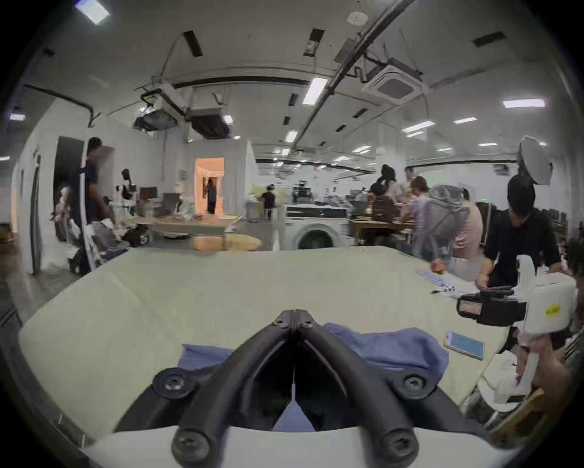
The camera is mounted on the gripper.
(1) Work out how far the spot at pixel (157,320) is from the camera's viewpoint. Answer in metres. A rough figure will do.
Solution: 0.36 m
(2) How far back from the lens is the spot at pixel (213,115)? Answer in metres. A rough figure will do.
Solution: 3.82 m
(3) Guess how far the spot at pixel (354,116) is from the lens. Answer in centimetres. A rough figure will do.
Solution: 655 cm
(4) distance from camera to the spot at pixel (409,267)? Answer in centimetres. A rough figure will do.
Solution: 86 cm
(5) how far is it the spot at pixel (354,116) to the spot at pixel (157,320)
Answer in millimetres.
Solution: 9066 mm
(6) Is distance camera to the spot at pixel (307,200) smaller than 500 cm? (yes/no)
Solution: yes
